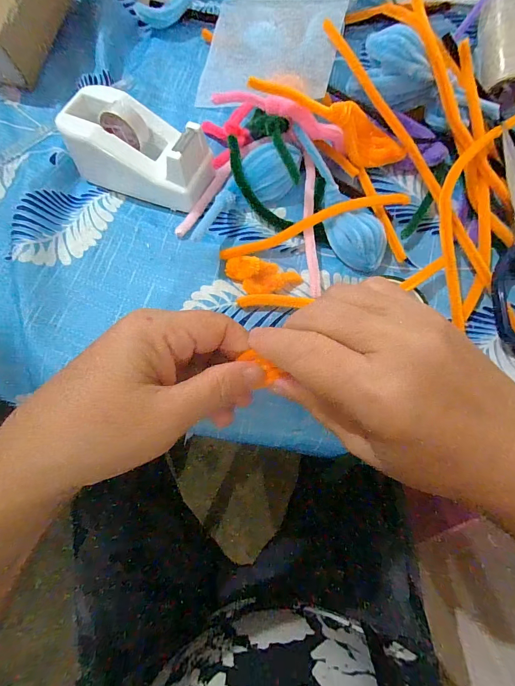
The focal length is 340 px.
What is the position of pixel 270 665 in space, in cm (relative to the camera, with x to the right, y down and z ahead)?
(1.0, 25.5, 27.7)

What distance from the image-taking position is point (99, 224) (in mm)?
244

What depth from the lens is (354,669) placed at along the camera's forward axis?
11.18 inches

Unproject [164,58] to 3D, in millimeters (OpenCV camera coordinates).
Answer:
(-87, -267, 310)

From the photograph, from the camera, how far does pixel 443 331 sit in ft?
0.42

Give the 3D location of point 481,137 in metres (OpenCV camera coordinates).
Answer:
(0.166, -0.153, 0.253)

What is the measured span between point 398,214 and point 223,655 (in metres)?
0.38

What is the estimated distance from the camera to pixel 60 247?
0.772 feet

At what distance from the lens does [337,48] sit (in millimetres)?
267

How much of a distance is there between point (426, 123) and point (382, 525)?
40.6 centimetres

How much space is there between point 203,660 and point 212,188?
383 millimetres

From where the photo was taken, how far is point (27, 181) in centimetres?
23.9

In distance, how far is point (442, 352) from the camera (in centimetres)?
12.2

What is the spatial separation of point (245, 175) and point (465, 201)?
172 mm

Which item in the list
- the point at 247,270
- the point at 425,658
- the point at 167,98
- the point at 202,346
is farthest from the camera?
the point at 425,658

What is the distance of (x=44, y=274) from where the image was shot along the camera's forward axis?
0.22 meters

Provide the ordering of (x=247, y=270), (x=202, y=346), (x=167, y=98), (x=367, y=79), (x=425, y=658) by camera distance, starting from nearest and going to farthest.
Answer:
1. (x=202, y=346)
2. (x=247, y=270)
3. (x=367, y=79)
4. (x=167, y=98)
5. (x=425, y=658)

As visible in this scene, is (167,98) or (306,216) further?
(167,98)

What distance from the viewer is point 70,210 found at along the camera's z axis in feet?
0.82

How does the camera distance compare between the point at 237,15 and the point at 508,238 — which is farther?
the point at 237,15

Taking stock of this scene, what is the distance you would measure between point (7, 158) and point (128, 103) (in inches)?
4.49

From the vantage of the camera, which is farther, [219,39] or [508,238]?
[219,39]

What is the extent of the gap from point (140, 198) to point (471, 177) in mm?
252
